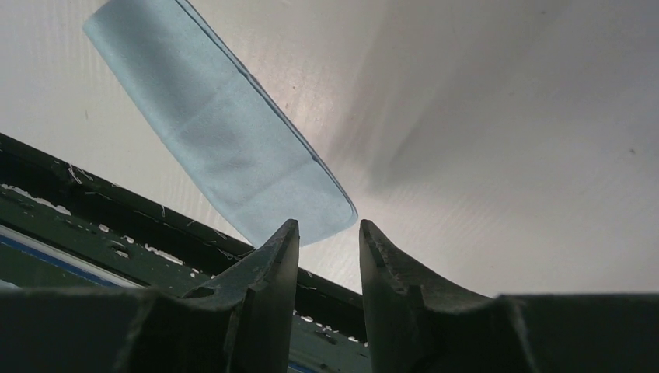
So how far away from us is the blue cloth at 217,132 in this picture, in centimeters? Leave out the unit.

16

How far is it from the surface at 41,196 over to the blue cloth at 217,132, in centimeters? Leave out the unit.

15

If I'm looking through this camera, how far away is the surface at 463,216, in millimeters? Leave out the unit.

158

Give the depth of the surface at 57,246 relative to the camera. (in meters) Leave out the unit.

0.24

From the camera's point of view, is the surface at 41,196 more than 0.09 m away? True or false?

True

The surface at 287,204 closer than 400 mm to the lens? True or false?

True

